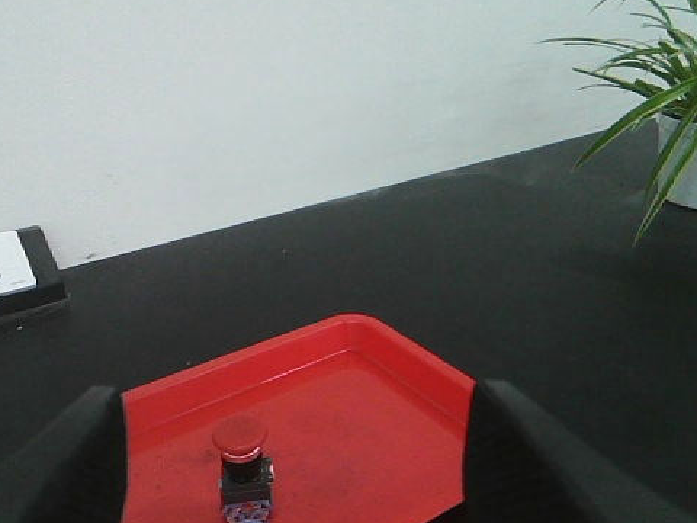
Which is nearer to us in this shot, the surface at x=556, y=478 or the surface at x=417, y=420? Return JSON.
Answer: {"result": "surface at x=556, y=478"}
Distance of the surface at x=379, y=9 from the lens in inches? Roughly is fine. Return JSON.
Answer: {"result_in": 42}
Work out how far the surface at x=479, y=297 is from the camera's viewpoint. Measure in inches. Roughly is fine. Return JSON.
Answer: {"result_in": 33}
